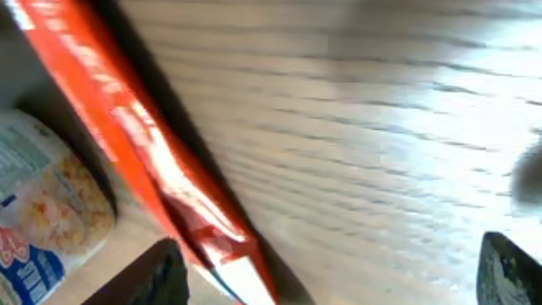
fingertip-to-red packet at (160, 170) lateral offset (centimeters) = left: 4
the red packet forward offset from the gripper tips along the gripper's axis (centimeters) = 5
